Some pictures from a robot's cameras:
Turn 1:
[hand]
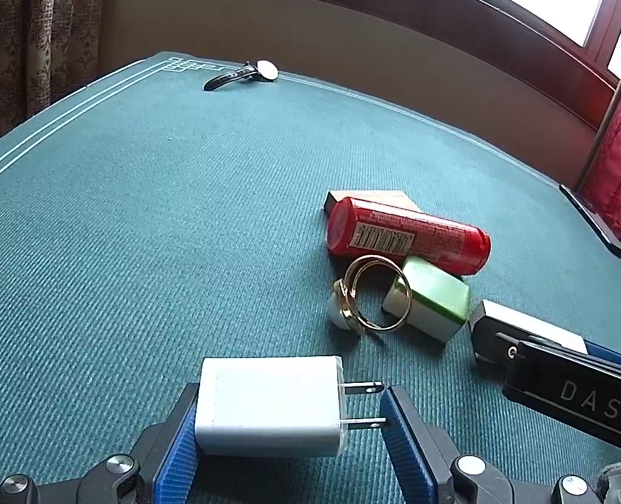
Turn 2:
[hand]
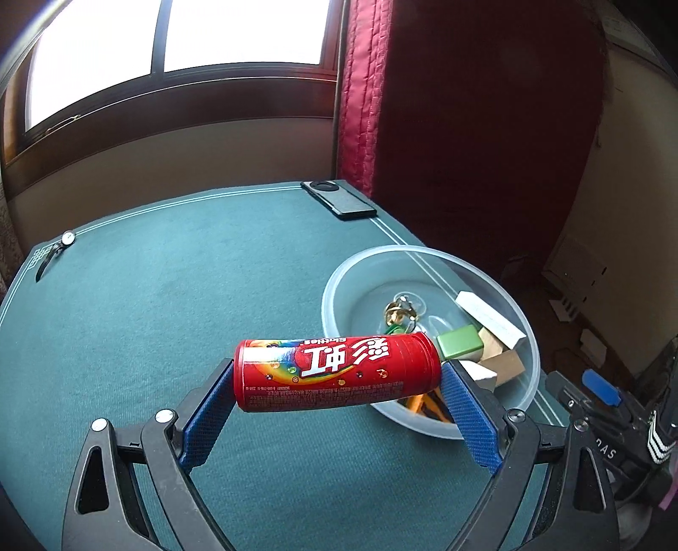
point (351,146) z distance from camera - 50.6 cm.
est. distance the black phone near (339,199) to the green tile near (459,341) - 32.9 cm.
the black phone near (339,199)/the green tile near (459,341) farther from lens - The black phone.
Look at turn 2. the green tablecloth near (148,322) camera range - 20.5 cm.
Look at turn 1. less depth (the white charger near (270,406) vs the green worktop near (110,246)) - The white charger.
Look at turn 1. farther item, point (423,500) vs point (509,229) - Point (509,229).
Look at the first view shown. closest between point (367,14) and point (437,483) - Point (437,483).
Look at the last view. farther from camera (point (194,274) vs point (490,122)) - Point (490,122).
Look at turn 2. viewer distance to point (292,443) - 15.7 cm.
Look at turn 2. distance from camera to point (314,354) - 10.3 cm.
